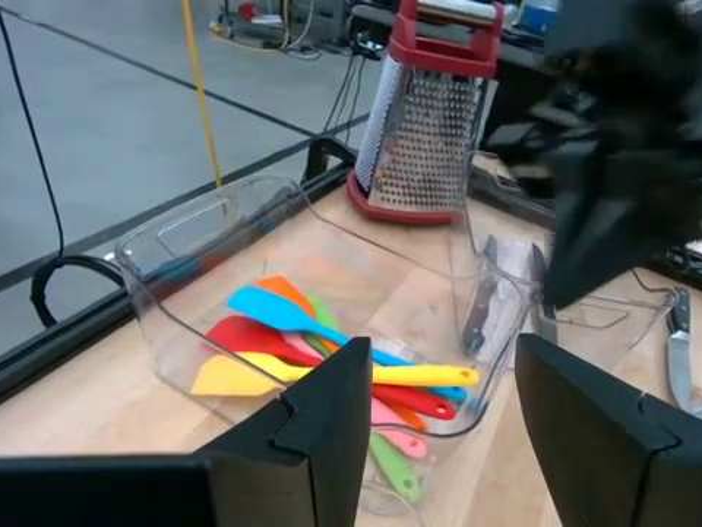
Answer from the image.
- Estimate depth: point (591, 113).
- Around 228 millimetres.
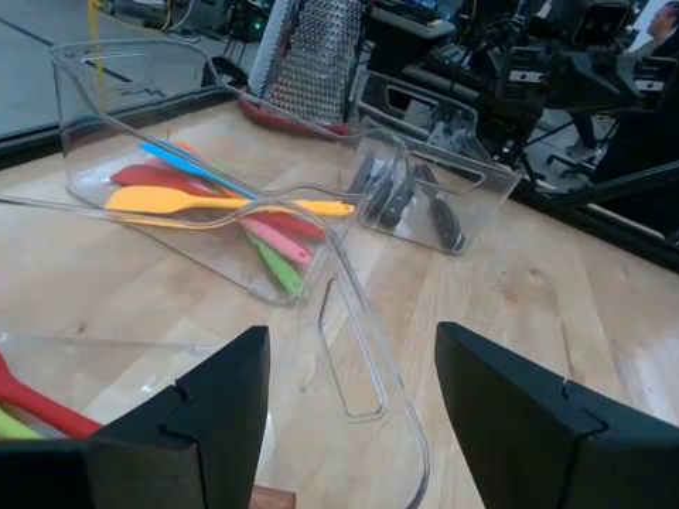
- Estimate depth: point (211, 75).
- Around 706 millimetres.
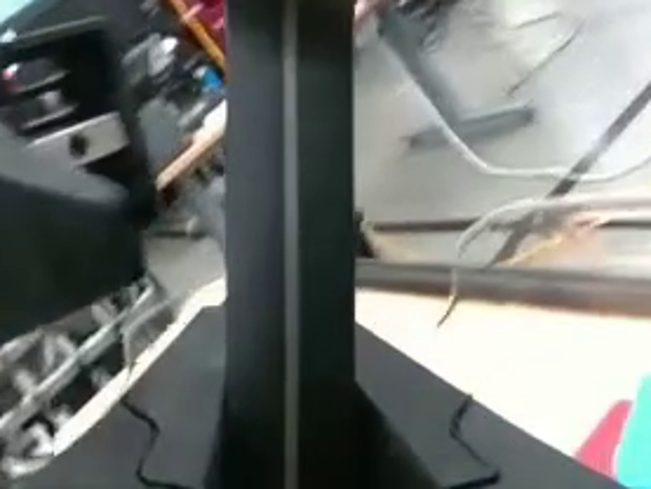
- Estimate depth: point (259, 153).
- Around 72 millimetres.
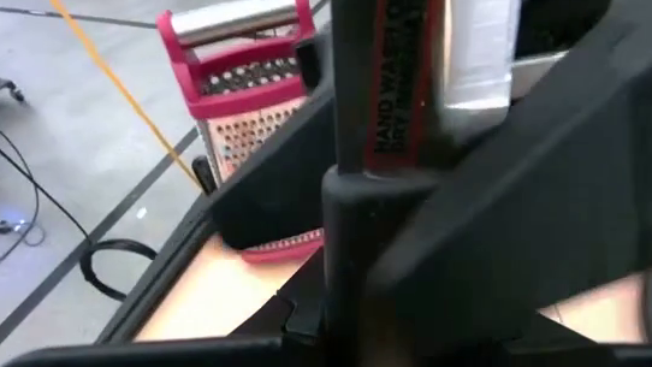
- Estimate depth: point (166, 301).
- Around 415 millimetres.
